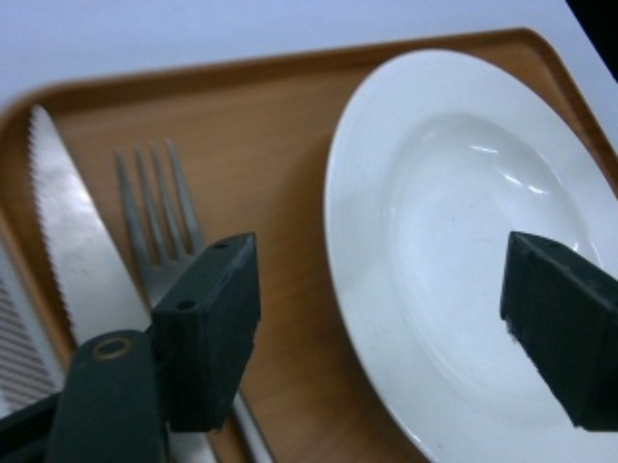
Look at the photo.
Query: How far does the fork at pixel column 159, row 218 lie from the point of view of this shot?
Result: 15.9 centimeters
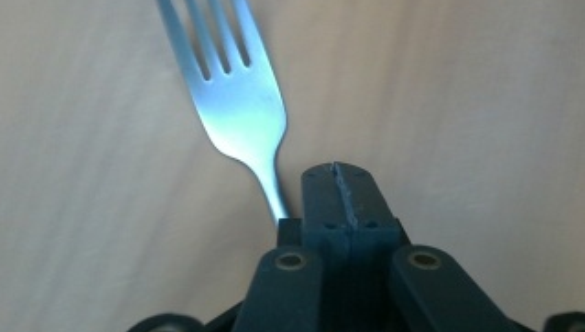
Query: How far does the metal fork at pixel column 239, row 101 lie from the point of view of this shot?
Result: 11.7 centimeters
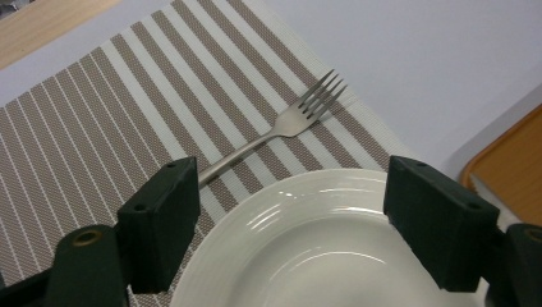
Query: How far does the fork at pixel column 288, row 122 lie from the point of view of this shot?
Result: 23.4 centimeters
